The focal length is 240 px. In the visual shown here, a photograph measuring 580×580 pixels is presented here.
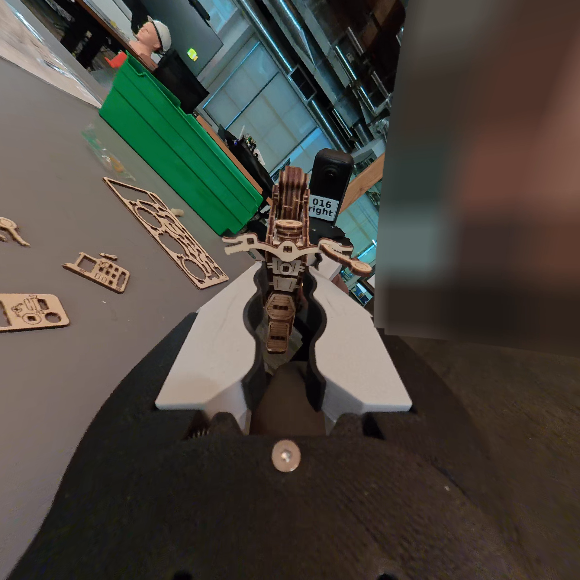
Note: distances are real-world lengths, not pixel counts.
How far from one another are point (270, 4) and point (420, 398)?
19.481ft

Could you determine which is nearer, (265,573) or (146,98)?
(265,573)

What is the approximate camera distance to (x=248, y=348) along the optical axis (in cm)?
8.0

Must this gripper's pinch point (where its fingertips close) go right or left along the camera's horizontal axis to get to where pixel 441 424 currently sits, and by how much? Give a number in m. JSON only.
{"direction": "right", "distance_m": 0.037}

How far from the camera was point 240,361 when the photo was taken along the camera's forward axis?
7.5 cm

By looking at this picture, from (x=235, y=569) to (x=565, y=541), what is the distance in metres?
0.178

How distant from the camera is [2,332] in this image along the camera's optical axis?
0.115 m

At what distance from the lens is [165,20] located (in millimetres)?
4062

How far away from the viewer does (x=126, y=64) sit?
36.6cm

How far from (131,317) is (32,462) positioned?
0.098 meters

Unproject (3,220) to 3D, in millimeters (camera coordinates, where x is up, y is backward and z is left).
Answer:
(42, -149, 175)

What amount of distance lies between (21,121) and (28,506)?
1.043ft

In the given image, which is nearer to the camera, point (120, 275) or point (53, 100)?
point (120, 275)

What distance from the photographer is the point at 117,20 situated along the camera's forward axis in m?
4.026

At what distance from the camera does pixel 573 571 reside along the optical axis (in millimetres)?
110

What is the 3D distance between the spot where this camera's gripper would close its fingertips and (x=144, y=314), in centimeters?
12.7

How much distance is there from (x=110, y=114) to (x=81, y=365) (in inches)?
17.85

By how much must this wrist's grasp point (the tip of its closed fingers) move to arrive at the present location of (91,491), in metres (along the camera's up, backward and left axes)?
(-0.054, 0.104, 0.039)

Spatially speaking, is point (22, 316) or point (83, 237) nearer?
point (22, 316)

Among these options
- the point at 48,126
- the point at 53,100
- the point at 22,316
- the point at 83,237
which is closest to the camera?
the point at 22,316

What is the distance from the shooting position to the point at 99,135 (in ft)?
1.127

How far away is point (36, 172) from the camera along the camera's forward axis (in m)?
0.202

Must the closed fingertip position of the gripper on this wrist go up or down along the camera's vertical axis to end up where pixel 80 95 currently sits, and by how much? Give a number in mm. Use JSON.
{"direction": "up", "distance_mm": 296}

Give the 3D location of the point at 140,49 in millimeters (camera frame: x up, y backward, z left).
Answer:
(2336, -2369, 1457)

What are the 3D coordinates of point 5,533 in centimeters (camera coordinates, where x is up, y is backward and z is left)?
(-8.2, -8.1, 9.5)

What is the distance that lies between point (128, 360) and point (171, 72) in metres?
3.363

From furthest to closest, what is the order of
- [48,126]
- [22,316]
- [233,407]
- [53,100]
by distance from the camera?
1. [53,100]
2. [48,126]
3. [22,316]
4. [233,407]
